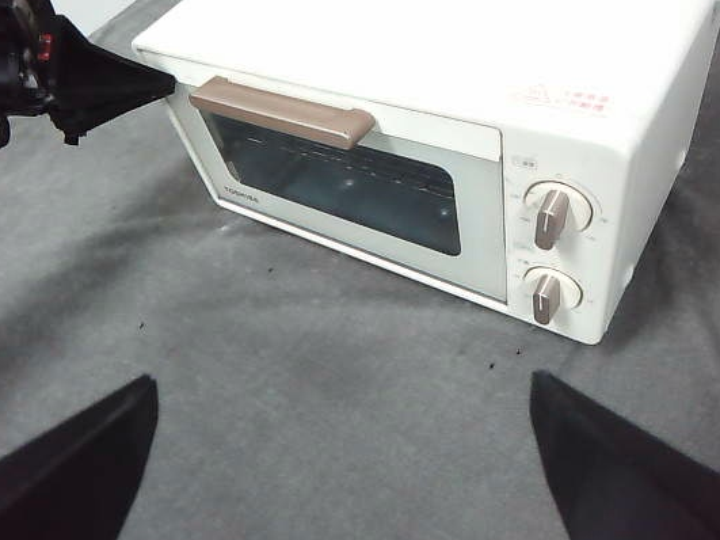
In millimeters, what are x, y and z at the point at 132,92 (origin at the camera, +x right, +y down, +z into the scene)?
(-169, -132, 447)

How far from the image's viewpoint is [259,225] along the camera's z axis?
0.590 metres

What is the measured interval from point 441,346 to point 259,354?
147 millimetres

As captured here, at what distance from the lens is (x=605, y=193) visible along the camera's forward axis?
31.1 cm

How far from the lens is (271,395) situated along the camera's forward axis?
0.473m

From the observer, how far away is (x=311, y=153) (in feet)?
1.467

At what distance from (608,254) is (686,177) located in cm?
23.5

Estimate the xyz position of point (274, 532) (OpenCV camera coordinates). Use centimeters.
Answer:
(-5.6, 17.2, 40.9)

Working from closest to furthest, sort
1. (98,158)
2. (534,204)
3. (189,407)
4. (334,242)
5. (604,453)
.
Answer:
1. (604,453)
2. (534,204)
3. (189,407)
4. (334,242)
5. (98,158)

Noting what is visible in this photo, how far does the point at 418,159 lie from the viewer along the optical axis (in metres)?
0.374

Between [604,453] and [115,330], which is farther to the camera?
[115,330]

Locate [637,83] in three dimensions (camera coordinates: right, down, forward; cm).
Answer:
(13.9, -9.4, 30.9)

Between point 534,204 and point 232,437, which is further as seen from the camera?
point 232,437

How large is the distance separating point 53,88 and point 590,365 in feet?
1.373

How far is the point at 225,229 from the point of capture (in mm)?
596

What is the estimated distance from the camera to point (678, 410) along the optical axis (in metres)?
0.407

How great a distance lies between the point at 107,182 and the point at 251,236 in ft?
0.714

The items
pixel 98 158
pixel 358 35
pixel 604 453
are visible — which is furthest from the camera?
pixel 98 158

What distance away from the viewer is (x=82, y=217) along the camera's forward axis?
65.4 cm

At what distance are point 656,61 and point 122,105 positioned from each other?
36.0 cm

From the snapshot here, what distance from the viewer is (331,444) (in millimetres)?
439

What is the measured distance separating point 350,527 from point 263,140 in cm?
28.4

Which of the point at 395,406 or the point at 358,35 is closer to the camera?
the point at 358,35
